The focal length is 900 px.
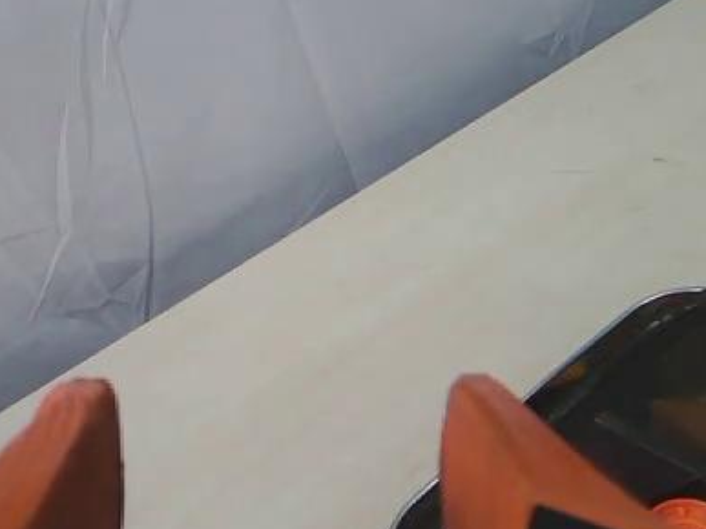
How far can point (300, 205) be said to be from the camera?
821 mm

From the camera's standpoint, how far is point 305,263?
70.9 cm

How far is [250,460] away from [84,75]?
1.059 ft

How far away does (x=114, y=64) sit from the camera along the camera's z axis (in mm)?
676

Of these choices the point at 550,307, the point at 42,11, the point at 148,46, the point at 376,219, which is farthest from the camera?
the point at 376,219

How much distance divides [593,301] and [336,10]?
341 mm

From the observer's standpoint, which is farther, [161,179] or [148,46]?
[161,179]

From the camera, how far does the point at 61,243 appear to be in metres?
0.711

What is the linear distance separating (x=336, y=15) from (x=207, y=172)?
17.4 centimetres

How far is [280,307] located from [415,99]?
0.902 feet

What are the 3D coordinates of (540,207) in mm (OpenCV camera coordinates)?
(137, -43, 675)

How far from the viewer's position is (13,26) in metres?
0.623

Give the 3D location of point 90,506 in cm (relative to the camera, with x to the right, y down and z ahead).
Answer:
(-3.0, 2.7, 10.2)

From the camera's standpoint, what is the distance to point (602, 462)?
430mm

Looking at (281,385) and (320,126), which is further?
(320,126)

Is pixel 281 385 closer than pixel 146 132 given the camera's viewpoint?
Yes

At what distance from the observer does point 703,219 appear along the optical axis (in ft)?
1.990

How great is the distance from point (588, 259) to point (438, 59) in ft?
0.991

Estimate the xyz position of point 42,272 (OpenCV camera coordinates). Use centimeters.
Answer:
(-25.1, 0.7, 71.1)

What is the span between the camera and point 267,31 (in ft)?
2.398

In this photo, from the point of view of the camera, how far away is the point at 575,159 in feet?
2.340

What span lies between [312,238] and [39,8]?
0.278m

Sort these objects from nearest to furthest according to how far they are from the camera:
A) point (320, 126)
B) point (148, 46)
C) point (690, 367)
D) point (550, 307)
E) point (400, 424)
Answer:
1. point (690, 367)
2. point (400, 424)
3. point (550, 307)
4. point (148, 46)
5. point (320, 126)
